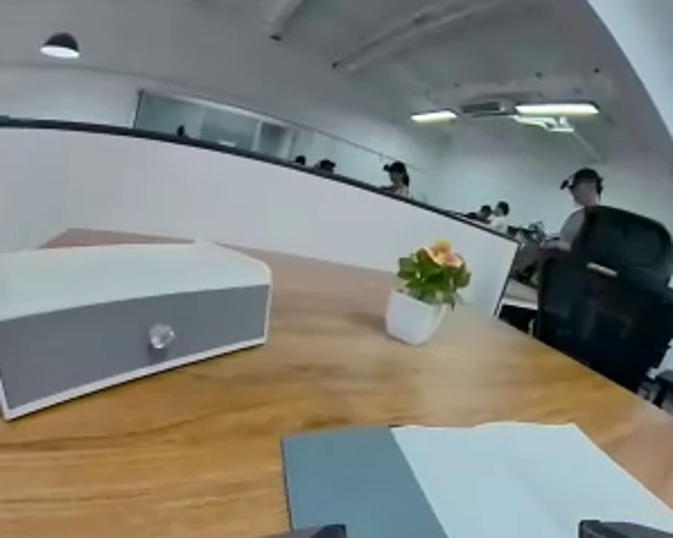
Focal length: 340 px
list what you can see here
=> A box with a clear knob, a small potted plant, a sheet or folder in two colours, a desk, an office chair, a partition and several people in the background.
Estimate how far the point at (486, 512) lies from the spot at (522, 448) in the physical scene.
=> 0.3 ft
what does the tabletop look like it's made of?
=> Wood, or a wood-look laminate.
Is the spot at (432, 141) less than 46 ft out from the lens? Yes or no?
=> Yes
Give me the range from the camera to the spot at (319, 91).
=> 18.3 ft
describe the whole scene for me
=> It's a wide, tilted view across a brown desk in an office, with a white and grey box on the left, a potted flower near the middle and a flat grey and pale item in front. Behind a white partition, several people are visible, some wearing caps, and a black office chair is on the right. Ceiling lights are on in the background.
